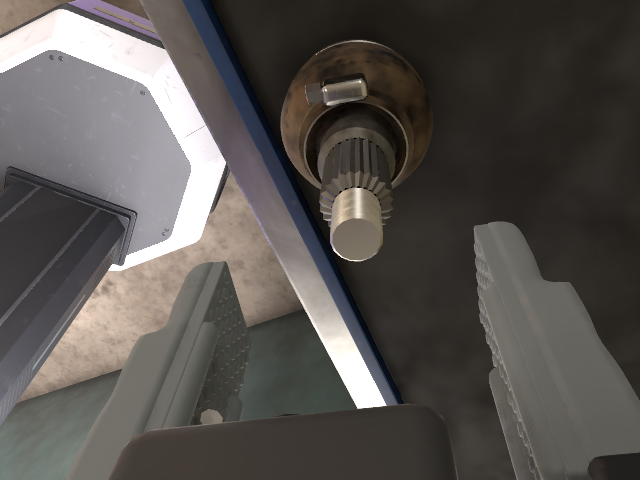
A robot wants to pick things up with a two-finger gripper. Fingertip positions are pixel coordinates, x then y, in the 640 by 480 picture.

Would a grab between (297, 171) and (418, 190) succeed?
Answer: Yes

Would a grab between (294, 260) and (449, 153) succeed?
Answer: Yes

